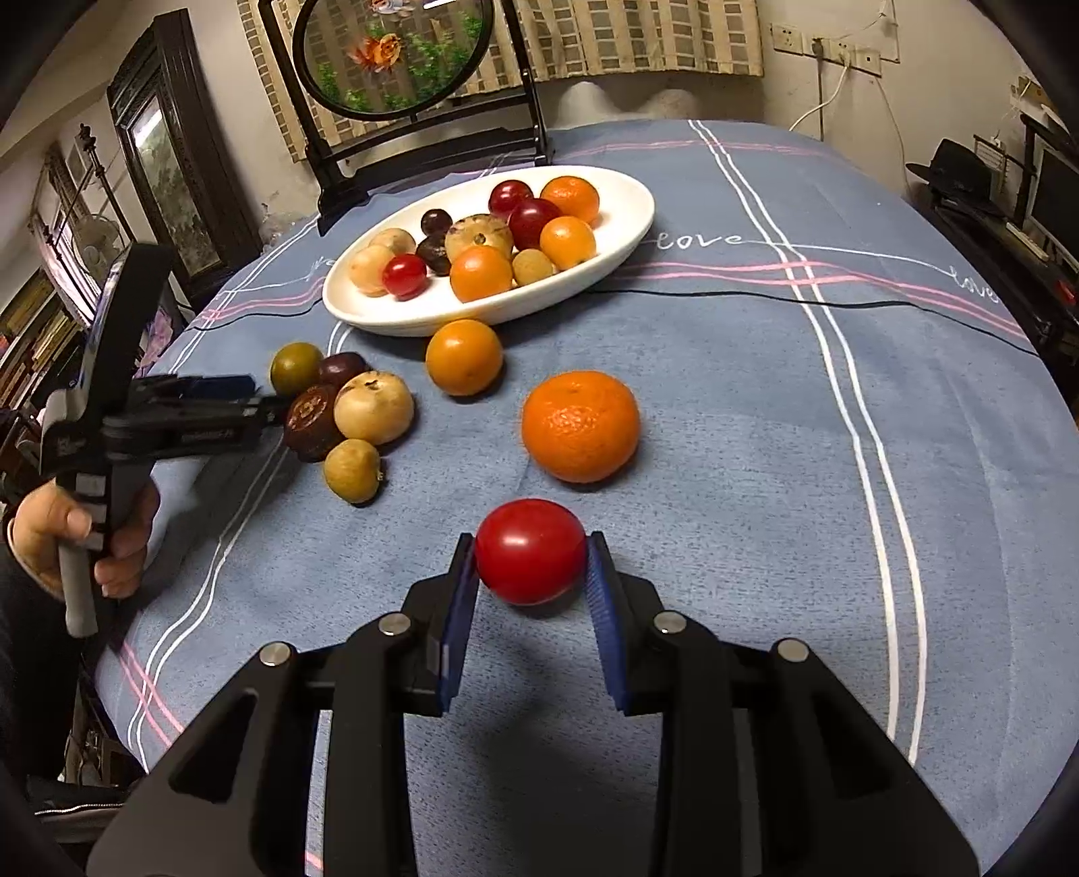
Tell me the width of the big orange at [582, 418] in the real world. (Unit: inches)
1.7
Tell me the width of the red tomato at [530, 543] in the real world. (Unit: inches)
1.2
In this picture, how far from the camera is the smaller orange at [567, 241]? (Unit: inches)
9.0
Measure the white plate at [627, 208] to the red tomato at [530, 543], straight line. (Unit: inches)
10.5
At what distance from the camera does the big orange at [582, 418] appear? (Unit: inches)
5.5
